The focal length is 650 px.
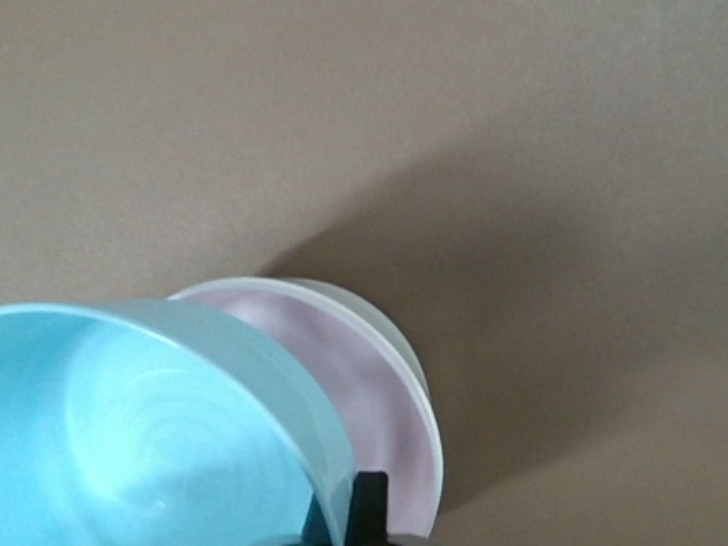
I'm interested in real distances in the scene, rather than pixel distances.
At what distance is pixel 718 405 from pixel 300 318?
151mm

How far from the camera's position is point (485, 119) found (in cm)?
22.0

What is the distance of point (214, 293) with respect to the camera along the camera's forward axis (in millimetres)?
245

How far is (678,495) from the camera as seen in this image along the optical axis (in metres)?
0.230

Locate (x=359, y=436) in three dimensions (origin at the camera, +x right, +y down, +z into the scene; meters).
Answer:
(-0.002, 0.059, 0.233)

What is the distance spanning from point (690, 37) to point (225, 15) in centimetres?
15.9

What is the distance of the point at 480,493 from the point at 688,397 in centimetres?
8.6

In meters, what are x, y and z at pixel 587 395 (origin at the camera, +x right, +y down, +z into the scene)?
(0.082, 0.045, 0.231)

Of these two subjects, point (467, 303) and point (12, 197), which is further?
point (12, 197)

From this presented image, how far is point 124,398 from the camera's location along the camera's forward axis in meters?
0.179

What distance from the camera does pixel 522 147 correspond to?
219 mm

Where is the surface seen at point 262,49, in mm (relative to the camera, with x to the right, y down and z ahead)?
(-37, -81, 235)

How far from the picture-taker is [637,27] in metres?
0.201

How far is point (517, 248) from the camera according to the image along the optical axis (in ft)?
0.744

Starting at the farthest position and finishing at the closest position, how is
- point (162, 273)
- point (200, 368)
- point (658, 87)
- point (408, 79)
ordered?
point (162, 273)
point (408, 79)
point (658, 87)
point (200, 368)

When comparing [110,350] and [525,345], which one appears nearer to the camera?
[110,350]

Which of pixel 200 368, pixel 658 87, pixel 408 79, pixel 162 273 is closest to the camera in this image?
pixel 200 368

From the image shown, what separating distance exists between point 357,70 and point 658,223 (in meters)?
0.117

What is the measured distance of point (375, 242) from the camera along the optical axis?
24.0cm

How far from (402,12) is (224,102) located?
74 mm

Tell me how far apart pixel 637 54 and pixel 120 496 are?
207 mm

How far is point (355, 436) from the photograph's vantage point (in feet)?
0.766

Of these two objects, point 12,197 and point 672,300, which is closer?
point 672,300
